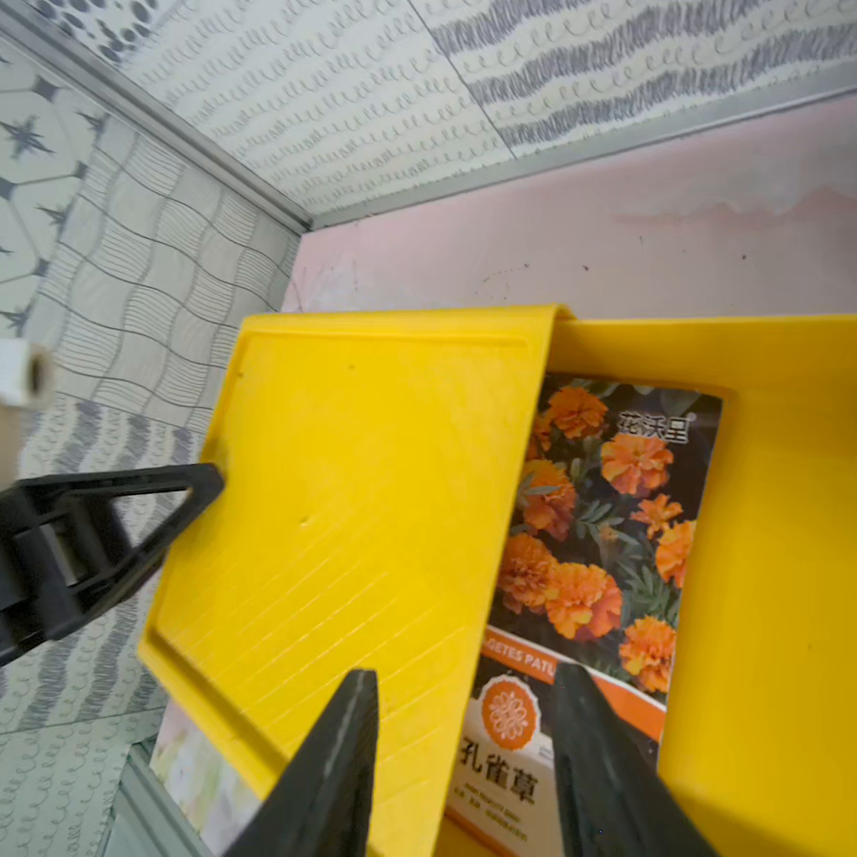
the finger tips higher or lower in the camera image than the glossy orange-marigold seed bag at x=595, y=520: Lower
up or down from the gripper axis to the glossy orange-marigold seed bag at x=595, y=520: Down
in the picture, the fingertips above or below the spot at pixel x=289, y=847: Above
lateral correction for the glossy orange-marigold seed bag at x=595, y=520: Right
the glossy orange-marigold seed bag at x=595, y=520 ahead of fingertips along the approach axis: 3.6 inches
